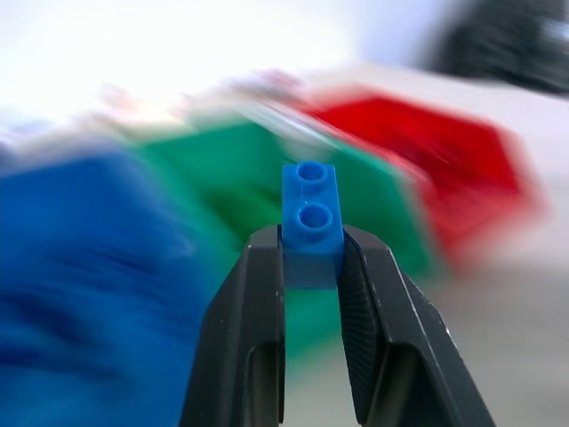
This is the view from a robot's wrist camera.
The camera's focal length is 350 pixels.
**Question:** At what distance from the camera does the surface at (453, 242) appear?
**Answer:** I'd say 0.226 metres.

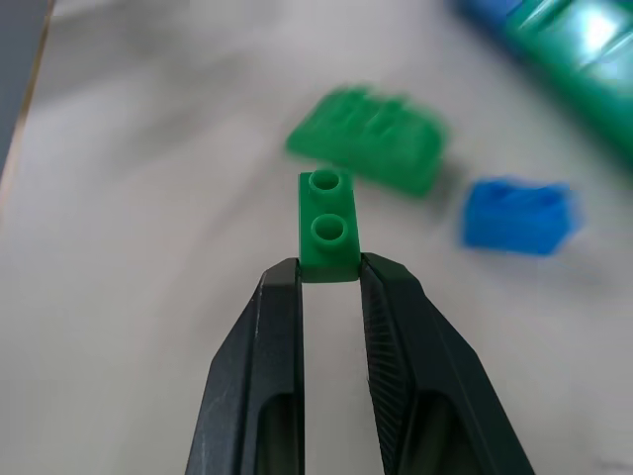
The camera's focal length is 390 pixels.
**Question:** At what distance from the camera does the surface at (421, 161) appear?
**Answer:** I'd say 0.158 metres.

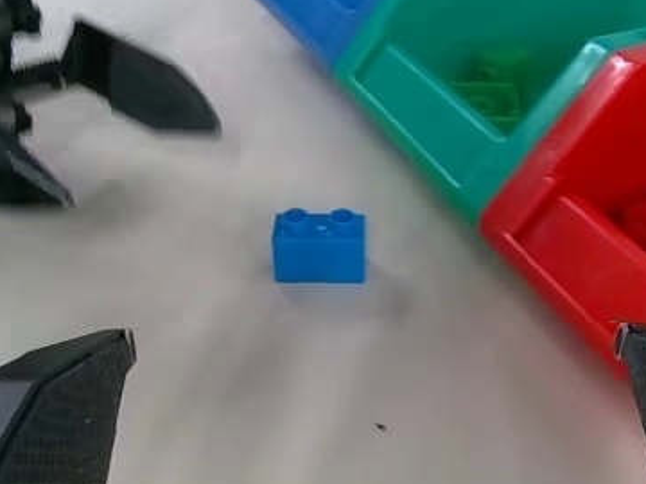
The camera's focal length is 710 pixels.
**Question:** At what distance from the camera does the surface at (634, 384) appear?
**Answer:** I'd say 0.099 metres.

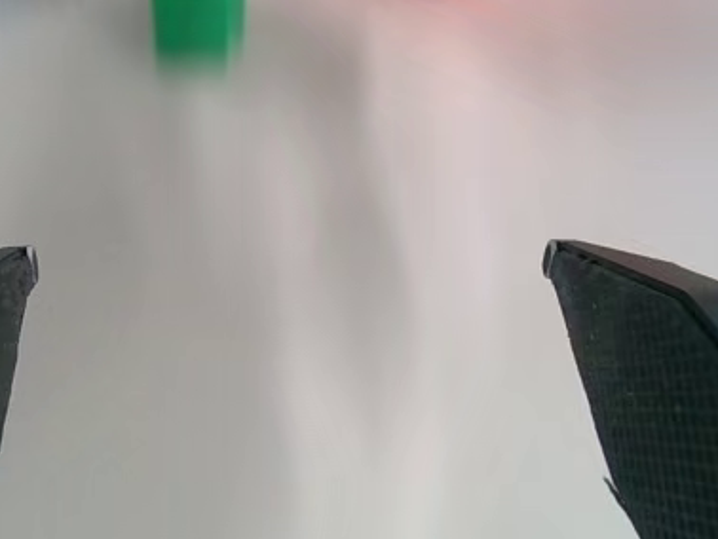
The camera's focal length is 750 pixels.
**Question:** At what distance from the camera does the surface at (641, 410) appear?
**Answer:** I'd say 0.086 metres.

